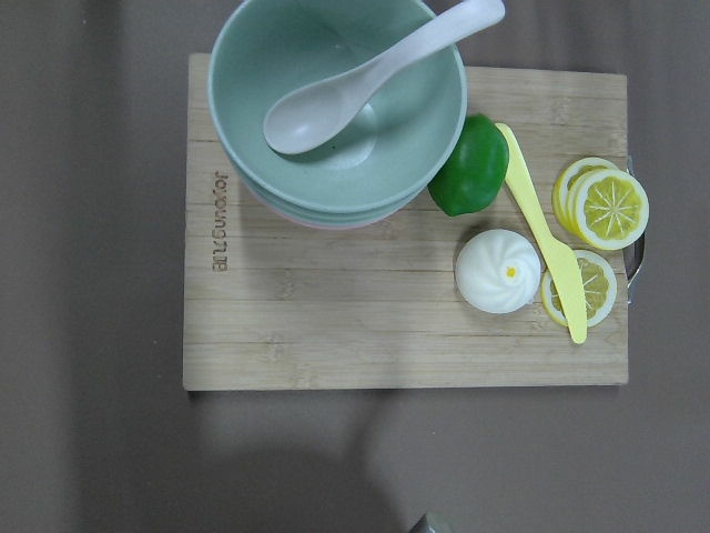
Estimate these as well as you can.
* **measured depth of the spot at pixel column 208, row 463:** 36.9 centimetres
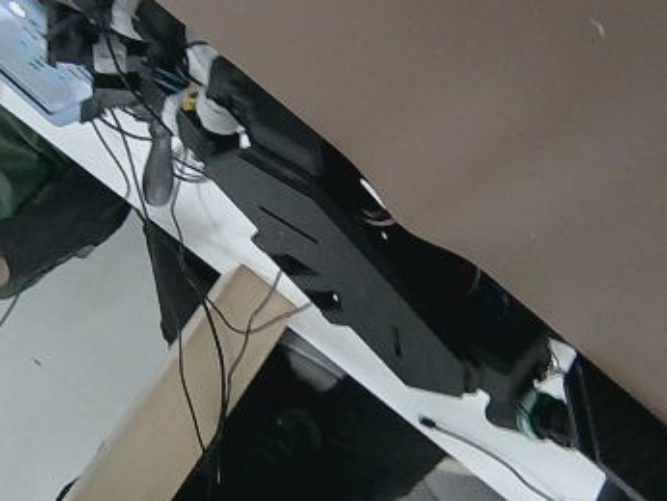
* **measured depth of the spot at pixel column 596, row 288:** 51.5 centimetres
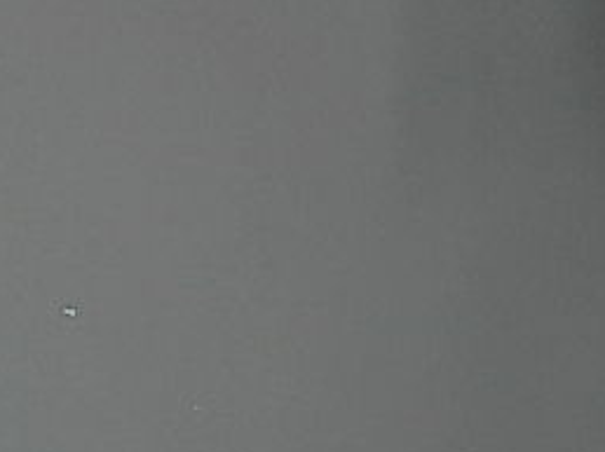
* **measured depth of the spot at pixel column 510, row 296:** 33.0 centimetres
